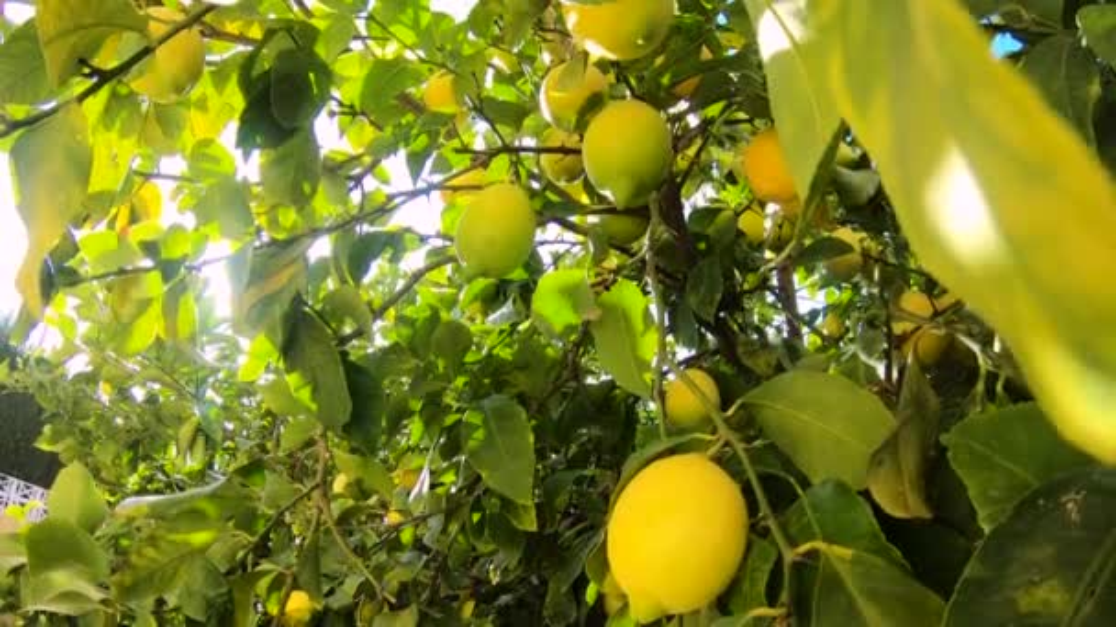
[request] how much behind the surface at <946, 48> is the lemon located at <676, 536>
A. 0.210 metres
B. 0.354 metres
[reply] B
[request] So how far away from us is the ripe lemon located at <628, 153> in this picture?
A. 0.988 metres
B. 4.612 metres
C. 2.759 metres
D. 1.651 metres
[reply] A
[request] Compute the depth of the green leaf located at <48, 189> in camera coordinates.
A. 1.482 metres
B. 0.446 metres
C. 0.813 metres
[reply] C
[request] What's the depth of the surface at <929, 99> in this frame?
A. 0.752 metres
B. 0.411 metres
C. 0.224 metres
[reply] B
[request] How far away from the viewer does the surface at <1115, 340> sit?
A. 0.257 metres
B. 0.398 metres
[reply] B
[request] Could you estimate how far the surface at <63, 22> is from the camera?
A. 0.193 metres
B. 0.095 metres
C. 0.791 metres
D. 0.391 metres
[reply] C
